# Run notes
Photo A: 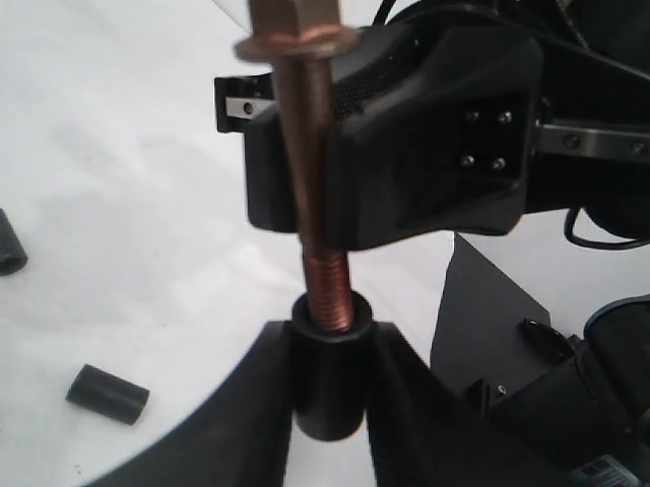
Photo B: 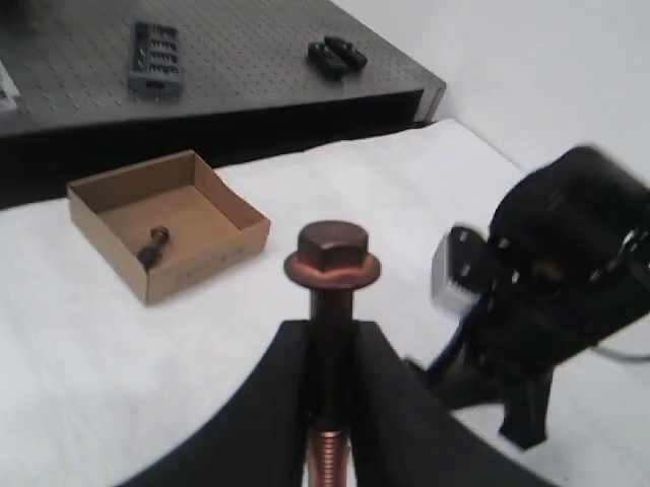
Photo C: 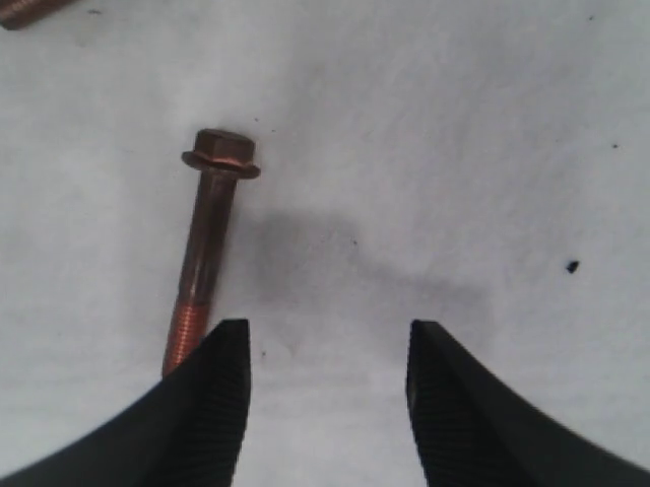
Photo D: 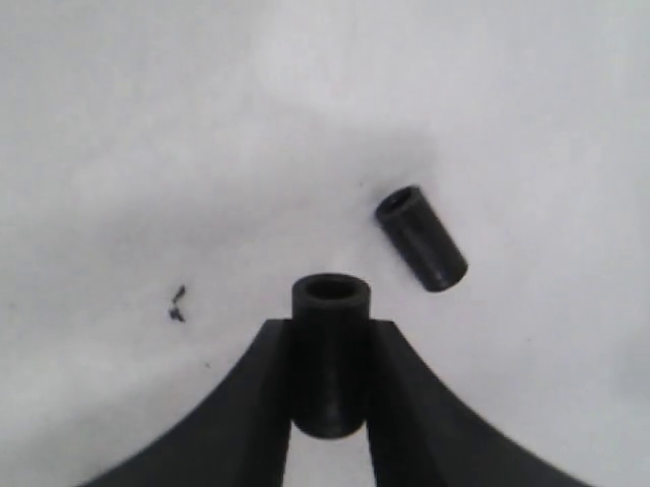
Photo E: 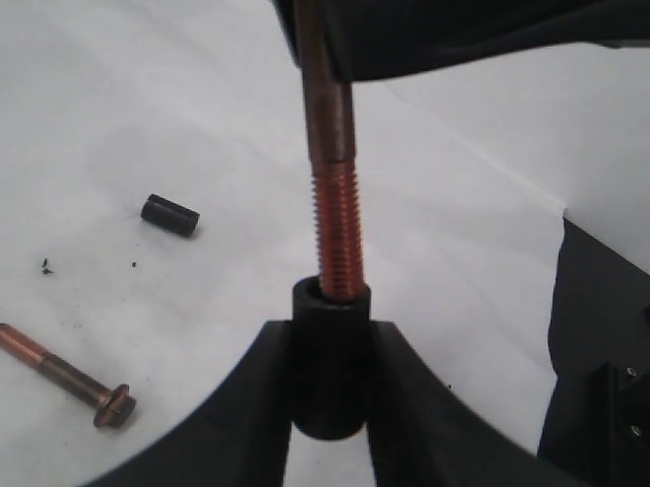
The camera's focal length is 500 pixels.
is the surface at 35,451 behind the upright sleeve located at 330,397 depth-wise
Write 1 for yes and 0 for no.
1

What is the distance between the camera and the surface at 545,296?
46.3 cm

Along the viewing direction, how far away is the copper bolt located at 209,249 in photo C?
13.7 cm

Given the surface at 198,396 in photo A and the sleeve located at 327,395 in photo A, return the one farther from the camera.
the surface at 198,396 in photo A

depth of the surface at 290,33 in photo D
17.7 cm

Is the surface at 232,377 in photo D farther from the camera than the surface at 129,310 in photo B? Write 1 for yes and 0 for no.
0

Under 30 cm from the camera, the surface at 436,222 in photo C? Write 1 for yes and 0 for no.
1

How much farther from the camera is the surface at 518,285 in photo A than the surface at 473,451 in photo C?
56.1 cm

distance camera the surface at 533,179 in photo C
14.1 cm

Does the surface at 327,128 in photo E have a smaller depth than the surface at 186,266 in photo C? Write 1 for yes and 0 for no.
1

